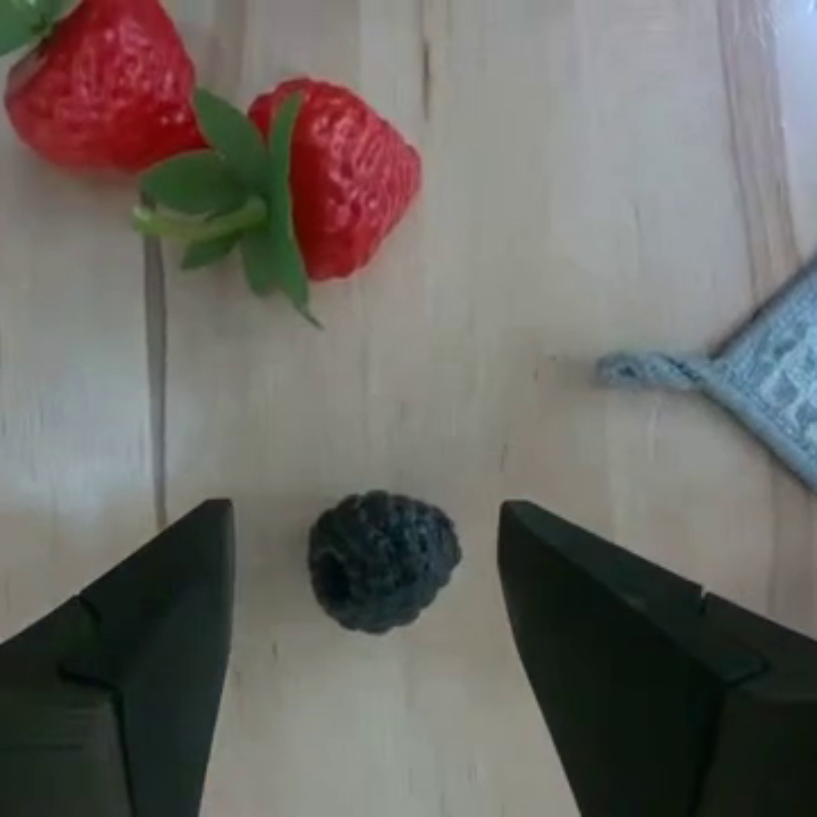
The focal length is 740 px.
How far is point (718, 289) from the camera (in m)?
0.147
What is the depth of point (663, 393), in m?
0.145
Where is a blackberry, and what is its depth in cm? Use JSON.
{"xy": [382, 559], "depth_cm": 11.9}
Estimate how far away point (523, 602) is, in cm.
9.8
